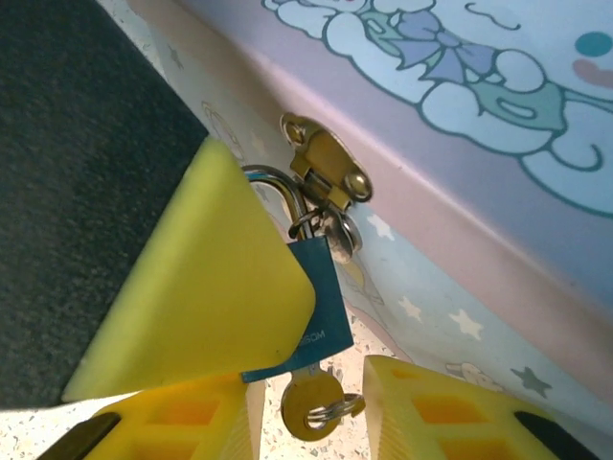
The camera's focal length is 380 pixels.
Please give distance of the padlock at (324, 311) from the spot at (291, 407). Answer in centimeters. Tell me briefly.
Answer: About 2.4 cm apart.
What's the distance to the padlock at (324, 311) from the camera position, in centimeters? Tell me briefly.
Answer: 7.6 cm.
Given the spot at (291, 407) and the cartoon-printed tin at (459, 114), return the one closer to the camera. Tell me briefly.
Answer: The cartoon-printed tin at (459, 114), I think.
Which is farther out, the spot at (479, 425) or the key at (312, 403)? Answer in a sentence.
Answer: The farther one is the key at (312, 403).
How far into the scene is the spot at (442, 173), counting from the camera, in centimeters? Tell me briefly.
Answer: Somewhere near 5.0 cm.
